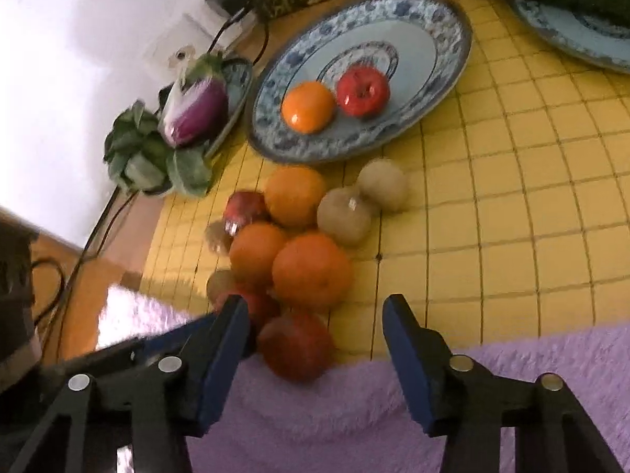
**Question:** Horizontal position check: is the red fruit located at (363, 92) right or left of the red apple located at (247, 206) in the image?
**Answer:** right

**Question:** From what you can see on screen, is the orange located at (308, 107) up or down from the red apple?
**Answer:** up

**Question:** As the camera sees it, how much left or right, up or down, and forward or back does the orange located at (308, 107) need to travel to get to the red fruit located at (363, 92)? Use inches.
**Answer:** right: 1.2, up: 0.1, back: 0.8

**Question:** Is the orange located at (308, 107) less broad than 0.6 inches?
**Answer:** No.

